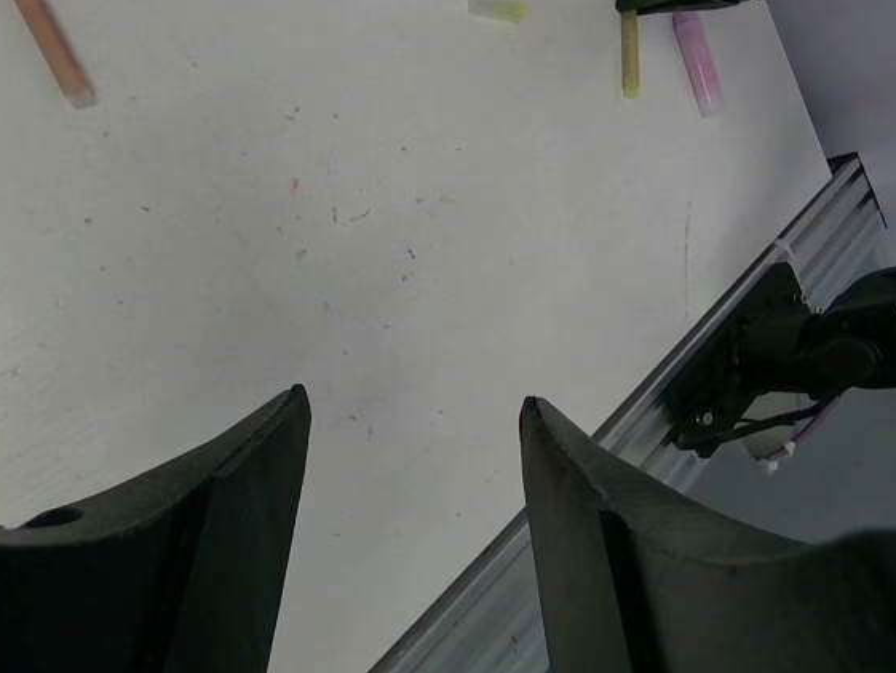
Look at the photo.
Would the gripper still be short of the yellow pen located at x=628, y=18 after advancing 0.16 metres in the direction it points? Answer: Yes.
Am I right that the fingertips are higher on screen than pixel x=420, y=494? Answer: Yes.
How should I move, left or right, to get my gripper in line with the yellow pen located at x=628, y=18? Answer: Right.
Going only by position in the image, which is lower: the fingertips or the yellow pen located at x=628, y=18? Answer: The fingertips.
